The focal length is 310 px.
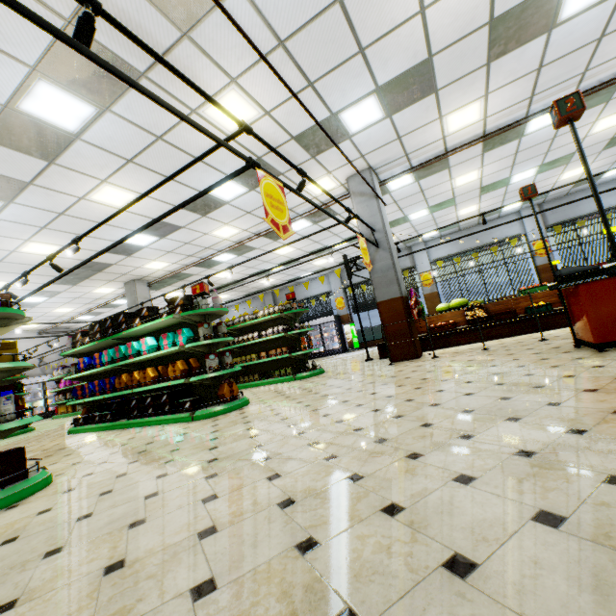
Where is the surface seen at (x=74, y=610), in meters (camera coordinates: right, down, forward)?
(-0.97, 1.25, 1.27)

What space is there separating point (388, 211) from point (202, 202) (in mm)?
6592

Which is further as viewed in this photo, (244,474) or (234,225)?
(234,225)

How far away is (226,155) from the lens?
20.8ft

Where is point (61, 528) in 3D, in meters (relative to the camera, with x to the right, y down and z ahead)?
(-1.69, 1.51, 2.11)

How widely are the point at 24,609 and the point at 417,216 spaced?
13.4 metres

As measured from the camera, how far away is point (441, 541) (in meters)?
1.22

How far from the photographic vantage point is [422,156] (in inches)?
314

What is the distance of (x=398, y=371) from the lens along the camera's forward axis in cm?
608

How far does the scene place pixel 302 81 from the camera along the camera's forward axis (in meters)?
4.95

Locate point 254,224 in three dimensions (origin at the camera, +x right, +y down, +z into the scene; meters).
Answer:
(-1.72, -2.68, 9.93)

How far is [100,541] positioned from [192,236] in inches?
359

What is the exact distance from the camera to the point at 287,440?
303 cm

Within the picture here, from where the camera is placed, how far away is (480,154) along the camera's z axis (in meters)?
8.55

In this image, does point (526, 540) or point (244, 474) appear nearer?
point (526, 540)

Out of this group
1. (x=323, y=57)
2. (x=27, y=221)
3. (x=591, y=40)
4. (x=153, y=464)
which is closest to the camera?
(x=153, y=464)

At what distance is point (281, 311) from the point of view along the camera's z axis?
29.5ft

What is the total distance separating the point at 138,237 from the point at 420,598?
1015cm

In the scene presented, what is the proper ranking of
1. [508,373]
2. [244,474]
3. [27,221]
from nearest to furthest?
[244,474]
[508,373]
[27,221]

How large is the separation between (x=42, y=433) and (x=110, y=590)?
10494 mm

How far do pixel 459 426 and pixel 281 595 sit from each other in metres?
1.81

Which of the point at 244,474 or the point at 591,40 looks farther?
the point at 591,40

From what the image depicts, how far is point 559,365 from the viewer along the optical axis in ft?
12.1
